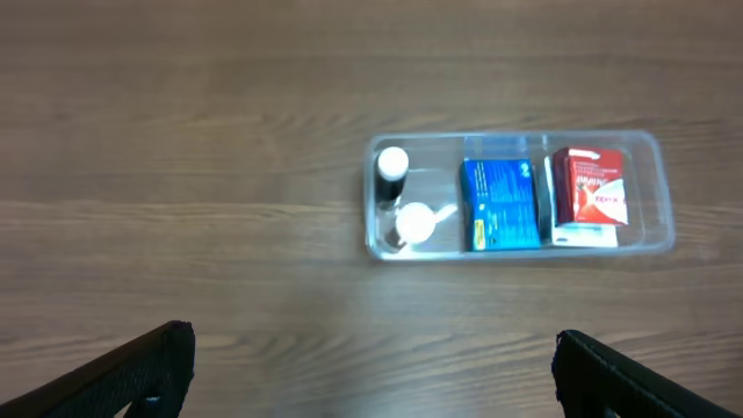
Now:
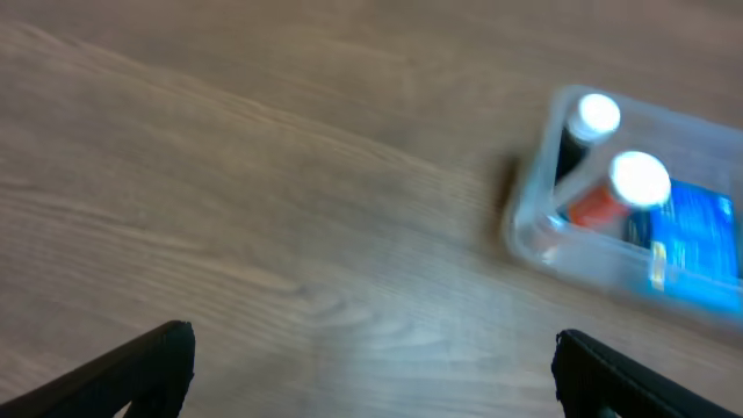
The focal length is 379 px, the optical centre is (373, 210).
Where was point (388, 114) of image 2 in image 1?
[260, 175]
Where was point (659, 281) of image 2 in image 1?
[481, 247]
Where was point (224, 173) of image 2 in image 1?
[152, 273]
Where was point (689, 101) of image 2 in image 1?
[500, 70]
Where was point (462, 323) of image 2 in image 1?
[360, 320]
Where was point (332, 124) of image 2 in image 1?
[219, 201]
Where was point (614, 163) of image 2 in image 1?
[396, 216]
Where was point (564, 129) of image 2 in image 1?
[376, 175]
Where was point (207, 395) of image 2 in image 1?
out of view
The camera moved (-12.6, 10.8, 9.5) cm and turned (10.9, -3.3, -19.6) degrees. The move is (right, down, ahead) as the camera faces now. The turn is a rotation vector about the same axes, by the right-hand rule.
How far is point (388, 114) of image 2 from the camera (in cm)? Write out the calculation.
Same point in image 1: (260, 175)
Lens distortion: small
Without the rotation = (260, 175) rotated by (-10.9, 3.3, 19.6) degrees = (290, 214)
Parallax in y = 214 - 114 = 100 px
Pixels from centre = 214 - 210 = 4 px
Depth = (focal length · move down - pixels from centre · move ahead) / parallax = (379 · 10.8 - 4 · 9.5) / 100 = (4093.2 - 38) / 100 = 4055.2 / 100 = 40.6 cm
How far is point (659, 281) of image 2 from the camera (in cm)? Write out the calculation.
Same point in image 1: (481, 247)
Lens distortion: small
Without the rotation = (481, 247) rotated by (-10.9, 3.3, 19.6) degrees = (478, 363)
Parallax in x = 478 - 659 = -181 px
Pixels from centre = 478 - 373 = 105 px
Depth = (focal length · move right - pixels from centre · move ahead) / parallax = (379 · (-12.6) - 105 · 9.5) / (-181) = (-4775.4 - 997.5) / (-181) = -5772.9 / (-181) = 31.9 cm
